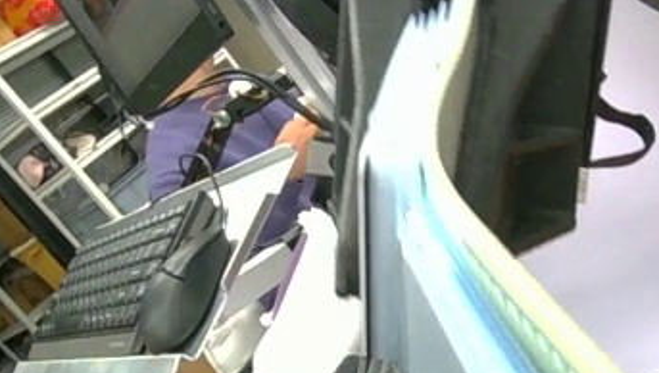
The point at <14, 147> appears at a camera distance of 4314 millimeters.
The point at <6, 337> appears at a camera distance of 4592 millimeters.
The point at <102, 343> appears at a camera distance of 676 millimeters.
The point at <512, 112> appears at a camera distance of 170 millimeters.
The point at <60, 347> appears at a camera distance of 777 millimeters.
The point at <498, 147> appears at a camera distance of 166 millimeters.
